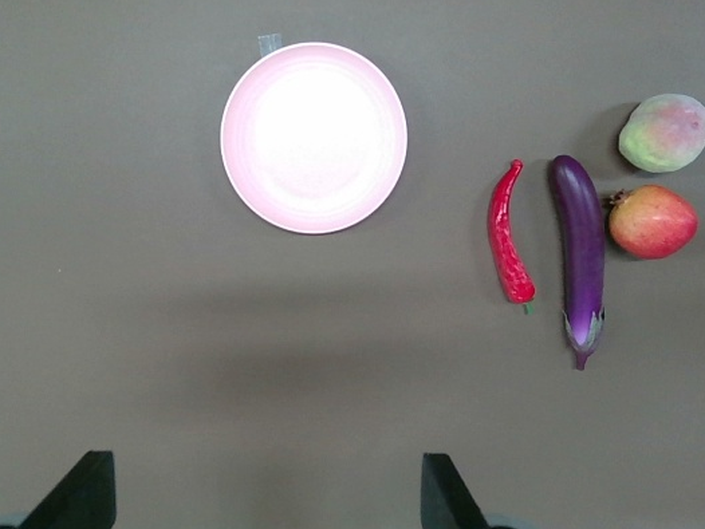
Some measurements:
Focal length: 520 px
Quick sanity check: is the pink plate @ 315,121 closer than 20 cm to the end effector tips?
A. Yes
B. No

B

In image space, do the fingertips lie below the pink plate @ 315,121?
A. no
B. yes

B

